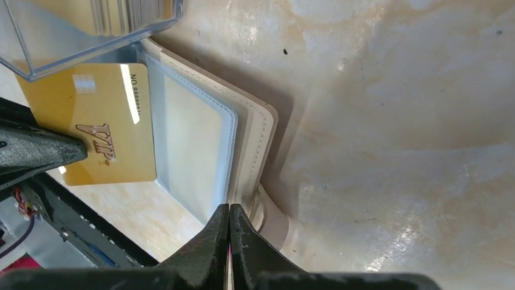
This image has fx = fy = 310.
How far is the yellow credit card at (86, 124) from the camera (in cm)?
15.3
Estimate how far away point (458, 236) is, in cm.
10.6
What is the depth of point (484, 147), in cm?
8.7
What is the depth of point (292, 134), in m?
0.12
